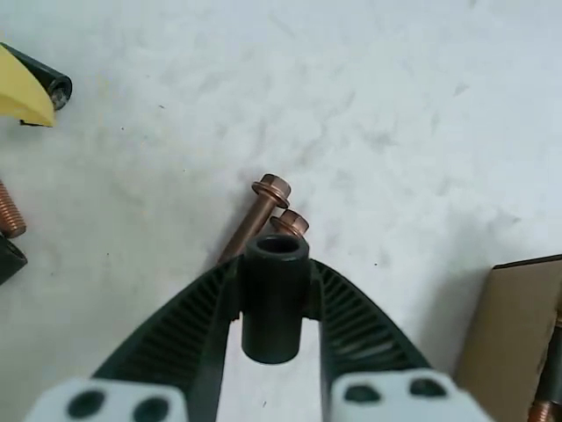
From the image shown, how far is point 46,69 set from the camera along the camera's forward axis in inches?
7.19

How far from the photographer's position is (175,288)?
18.2cm

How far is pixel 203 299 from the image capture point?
11.2 cm

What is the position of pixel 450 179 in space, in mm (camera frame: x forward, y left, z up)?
(220, -90, 17)

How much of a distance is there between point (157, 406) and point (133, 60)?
0.186 m

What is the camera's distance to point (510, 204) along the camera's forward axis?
22.3 cm

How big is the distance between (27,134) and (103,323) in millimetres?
98

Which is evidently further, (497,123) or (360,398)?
(497,123)

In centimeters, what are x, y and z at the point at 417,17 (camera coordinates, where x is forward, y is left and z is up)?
(24.4, -7.9, 11.9)

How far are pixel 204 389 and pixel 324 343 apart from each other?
0.095 feet

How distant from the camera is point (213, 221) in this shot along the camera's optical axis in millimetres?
192

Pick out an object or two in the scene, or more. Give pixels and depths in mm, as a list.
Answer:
- box (515,338): 180 mm

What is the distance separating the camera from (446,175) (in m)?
0.220

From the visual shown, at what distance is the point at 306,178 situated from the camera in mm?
206

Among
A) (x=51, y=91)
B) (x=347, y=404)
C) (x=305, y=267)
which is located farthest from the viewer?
(x=51, y=91)

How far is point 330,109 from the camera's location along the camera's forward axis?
218 millimetres

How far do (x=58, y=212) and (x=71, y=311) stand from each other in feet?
0.150

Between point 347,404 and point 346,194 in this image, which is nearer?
point 347,404
